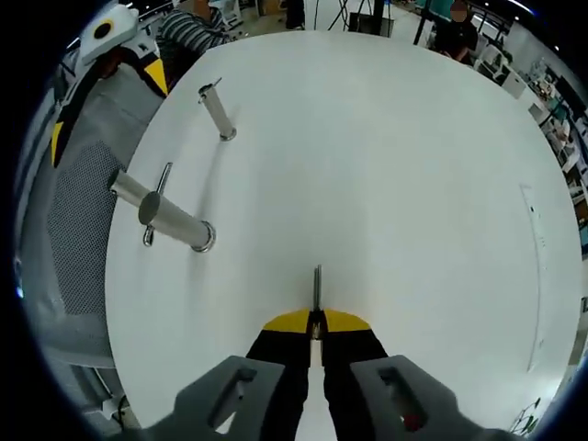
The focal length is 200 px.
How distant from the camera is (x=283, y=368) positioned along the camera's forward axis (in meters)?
0.052

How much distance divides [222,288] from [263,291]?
0.031m

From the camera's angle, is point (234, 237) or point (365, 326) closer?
point (365, 326)

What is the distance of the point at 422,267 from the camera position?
0.127m

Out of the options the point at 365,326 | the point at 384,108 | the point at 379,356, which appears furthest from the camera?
the point at 384,108

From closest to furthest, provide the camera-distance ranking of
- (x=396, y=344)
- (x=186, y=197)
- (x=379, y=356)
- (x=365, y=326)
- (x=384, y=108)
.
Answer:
(x=379, y=356)
(x=365, y=326)
(x=396, y=344)
(x=186, y=197)
(x=384, y=108)

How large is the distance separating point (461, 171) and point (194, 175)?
0.272 metres

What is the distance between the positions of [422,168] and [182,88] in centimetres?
38.2

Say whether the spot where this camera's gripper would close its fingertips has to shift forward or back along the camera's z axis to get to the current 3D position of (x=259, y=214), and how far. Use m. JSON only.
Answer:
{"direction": "forward", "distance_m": 0.019}

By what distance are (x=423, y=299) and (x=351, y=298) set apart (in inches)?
2.25

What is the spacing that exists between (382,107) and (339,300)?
0.203 m

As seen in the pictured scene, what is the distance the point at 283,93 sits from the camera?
0.192 metres

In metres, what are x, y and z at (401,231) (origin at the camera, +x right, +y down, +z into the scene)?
(0.073, 0.004, 0.137)

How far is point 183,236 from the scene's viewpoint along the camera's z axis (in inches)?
4.12

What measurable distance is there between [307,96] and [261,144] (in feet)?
0.282

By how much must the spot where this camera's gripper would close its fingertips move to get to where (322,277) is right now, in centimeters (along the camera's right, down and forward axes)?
(0.8, -2.7, 0.4)

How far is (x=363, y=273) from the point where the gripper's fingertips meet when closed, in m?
0.046

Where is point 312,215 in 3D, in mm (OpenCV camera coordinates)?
(5, -7, 143)

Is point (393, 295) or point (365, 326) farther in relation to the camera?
point (393, 295)

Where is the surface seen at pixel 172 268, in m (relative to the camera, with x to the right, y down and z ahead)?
(-0.112, 0.036, 0.133)

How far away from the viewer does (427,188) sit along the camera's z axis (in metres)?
0.147

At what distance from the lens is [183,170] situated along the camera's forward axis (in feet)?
0.536

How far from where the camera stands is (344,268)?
5.13 inches

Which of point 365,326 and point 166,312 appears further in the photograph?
point 166,312

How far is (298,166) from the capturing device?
156mm

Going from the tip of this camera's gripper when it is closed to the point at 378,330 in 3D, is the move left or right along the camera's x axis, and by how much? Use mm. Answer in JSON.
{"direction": "right", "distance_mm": 47}

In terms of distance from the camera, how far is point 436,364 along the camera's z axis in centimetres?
10.1
